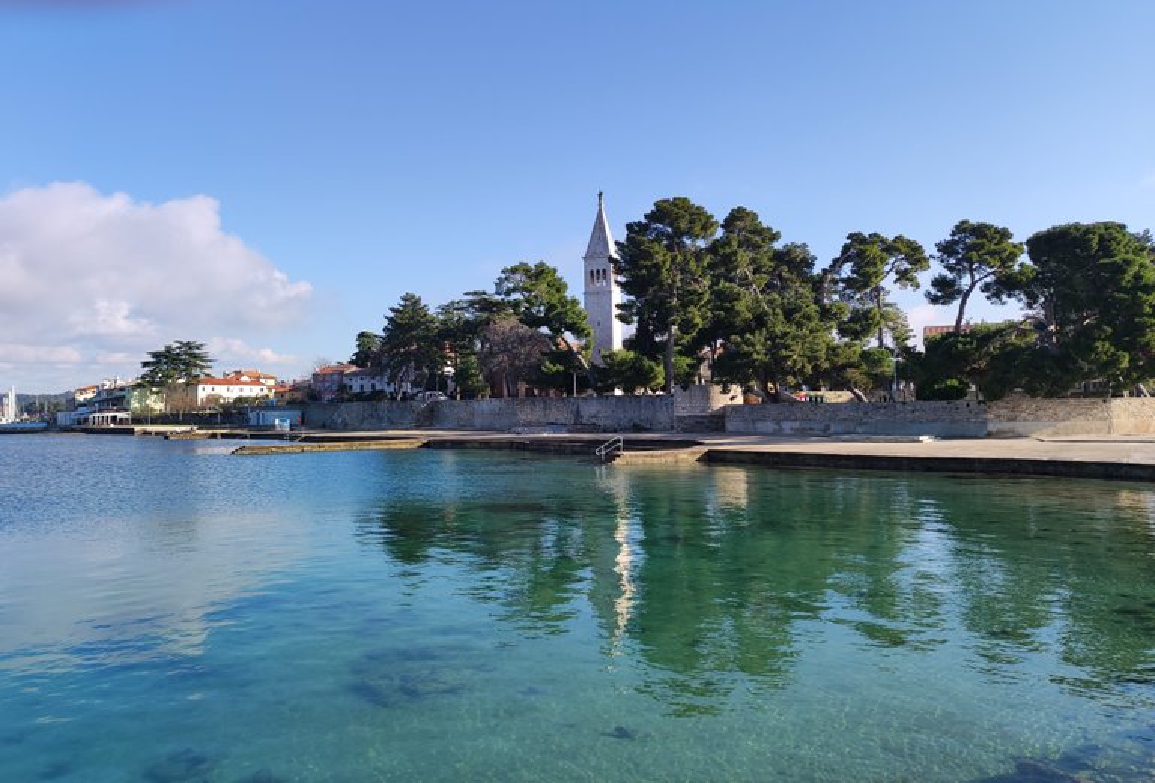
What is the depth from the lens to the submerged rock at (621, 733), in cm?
678.1
